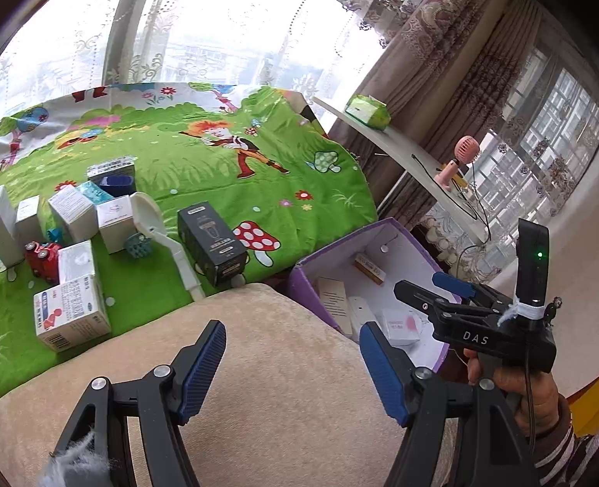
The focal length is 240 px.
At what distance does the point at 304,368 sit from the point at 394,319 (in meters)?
0.323

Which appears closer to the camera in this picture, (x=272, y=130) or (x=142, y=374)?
(x=142, y=374)

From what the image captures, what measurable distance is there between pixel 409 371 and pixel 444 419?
0.026 metres

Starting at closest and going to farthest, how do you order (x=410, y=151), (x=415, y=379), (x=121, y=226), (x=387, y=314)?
(x=415, y=379) → (x=121, y=226) → (x=387, y=314) → (x=410, y=151)

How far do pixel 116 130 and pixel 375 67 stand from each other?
0.964 meters

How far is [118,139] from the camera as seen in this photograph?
33.2 centimetres

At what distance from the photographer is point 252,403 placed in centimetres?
10.7

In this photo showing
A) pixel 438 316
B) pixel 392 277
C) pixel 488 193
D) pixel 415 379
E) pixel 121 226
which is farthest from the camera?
pixel 488 193

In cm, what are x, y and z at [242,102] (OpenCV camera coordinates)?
(-14.9, -38.6, 55.4)

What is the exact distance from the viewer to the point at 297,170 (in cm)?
45.8

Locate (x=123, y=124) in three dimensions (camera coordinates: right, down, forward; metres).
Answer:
(-0.382, -0.272, 0.372)

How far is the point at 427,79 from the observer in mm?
849

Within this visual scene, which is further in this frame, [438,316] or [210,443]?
[438,316]

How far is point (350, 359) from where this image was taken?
0.537 ft

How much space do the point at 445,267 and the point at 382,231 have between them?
1.402 meters

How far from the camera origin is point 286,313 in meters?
0.194

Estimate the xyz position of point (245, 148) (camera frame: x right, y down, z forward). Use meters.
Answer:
(-0.108, -0.195, 0.455)

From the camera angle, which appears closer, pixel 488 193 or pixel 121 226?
pixel 121 226

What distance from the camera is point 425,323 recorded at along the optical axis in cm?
46.4

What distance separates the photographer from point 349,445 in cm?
9.7

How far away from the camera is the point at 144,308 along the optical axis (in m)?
0.182

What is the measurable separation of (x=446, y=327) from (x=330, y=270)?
0.328m

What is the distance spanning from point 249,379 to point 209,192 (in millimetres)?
272
